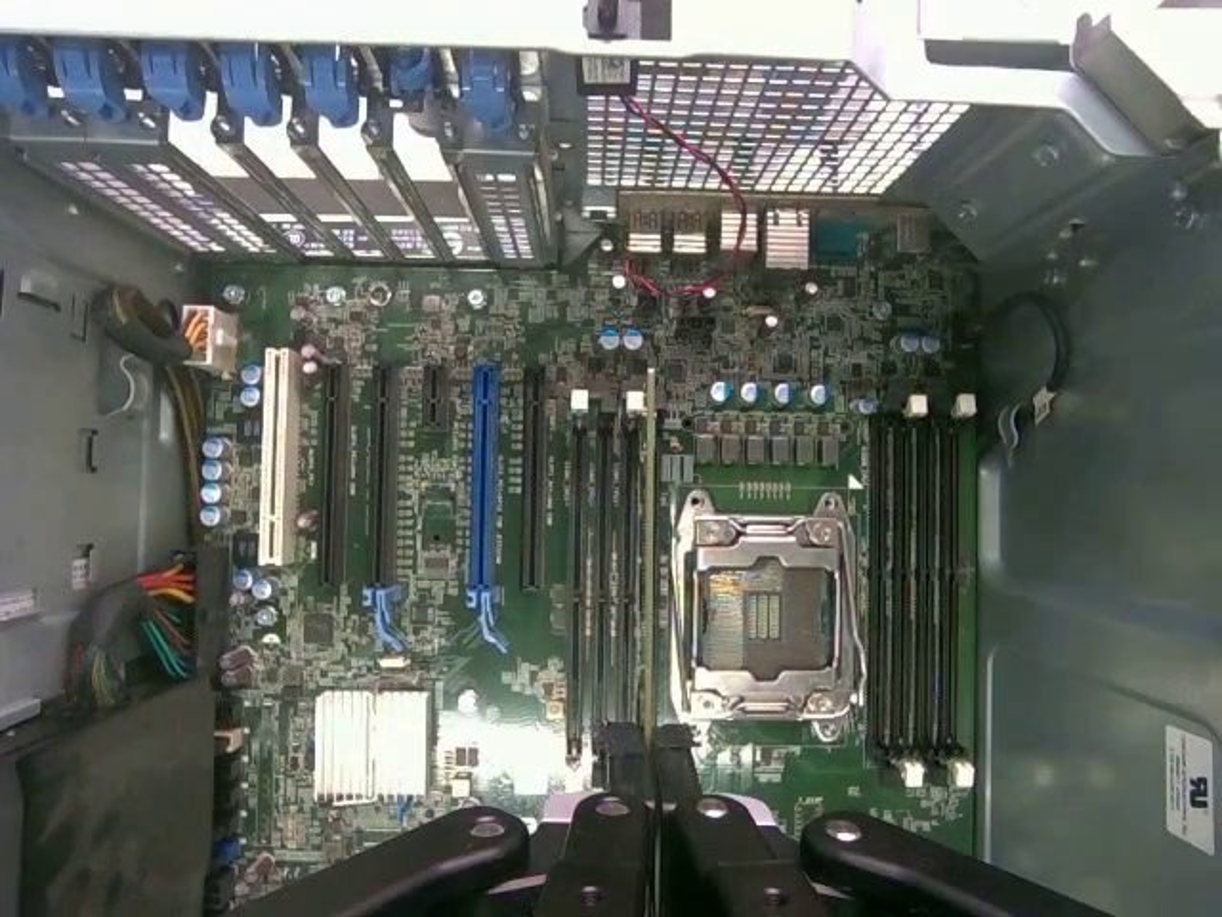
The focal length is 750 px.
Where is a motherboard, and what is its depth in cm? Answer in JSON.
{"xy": [527, 511], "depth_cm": 30.9}
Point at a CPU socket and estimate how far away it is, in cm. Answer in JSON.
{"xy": [766, 644], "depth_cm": 31.0}
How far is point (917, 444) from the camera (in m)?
0.32
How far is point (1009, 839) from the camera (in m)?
0.29
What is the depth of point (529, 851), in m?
0.09
